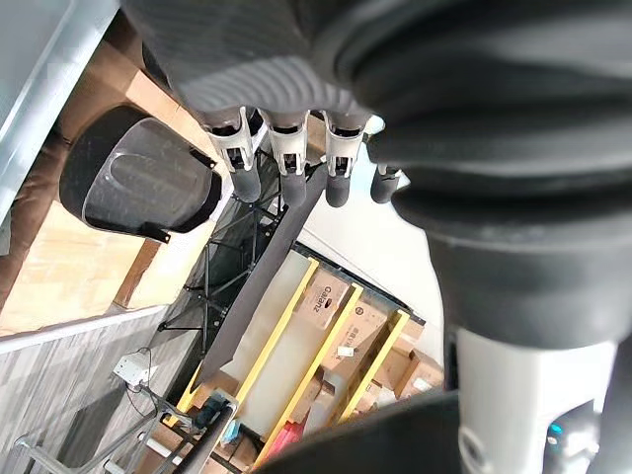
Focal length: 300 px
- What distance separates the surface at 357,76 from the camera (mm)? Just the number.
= 63
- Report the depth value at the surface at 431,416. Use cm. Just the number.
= 9.6
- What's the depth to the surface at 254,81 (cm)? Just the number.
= 8.0
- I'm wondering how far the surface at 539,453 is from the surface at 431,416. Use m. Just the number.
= 0.033
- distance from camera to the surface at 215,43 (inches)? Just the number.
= 2.7
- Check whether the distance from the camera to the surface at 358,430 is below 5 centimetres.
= No.
